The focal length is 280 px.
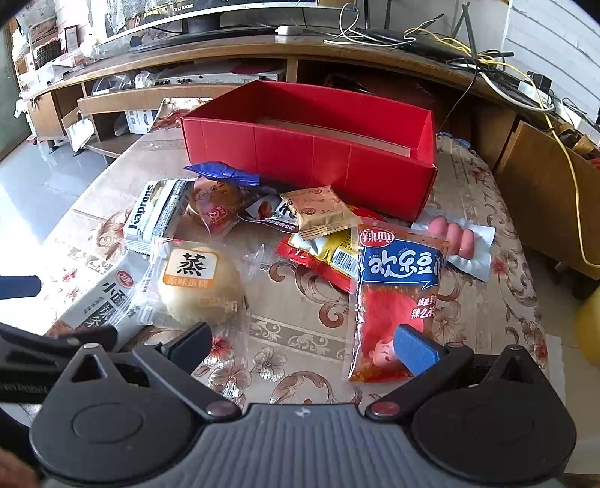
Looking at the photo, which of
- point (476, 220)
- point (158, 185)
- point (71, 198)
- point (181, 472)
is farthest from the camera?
point (71, 198)

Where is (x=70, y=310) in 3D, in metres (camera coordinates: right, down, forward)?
(-0.186, 0.040, 0.163)

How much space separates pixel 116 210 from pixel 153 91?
0.379m

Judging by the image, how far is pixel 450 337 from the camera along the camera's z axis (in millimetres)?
198

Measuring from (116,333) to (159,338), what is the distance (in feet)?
0.147

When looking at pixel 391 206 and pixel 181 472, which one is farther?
pixel 391 206

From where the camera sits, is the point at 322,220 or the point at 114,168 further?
the point at 114,168

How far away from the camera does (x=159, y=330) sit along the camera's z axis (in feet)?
0.635

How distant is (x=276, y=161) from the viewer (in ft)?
0.903

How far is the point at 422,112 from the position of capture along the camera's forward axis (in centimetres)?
32.3

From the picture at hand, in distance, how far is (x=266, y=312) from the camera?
0.209m

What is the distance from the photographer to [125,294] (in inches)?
7.64

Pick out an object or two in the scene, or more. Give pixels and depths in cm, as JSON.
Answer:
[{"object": "blue wrapper", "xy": [222, 172], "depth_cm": 22.1}, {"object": "red-yellow packet", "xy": [330, 255], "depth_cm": 22.6}, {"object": "open red box", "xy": [311, 150], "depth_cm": 25.1}, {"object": "sausage pack", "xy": [457, 240], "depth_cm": 24.2}, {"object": "round wrapped cake", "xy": [215, 202], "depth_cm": 25.1}, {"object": "small tan packet", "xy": [318, 212], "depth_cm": 22.7}]

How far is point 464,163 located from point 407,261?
281 millimetres

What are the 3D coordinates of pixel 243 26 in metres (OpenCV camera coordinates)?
(-0.167, -0.655, 0.563)

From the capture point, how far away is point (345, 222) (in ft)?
0.729

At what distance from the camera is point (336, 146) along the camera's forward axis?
0.785 feet

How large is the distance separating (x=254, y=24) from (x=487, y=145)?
0.682 m
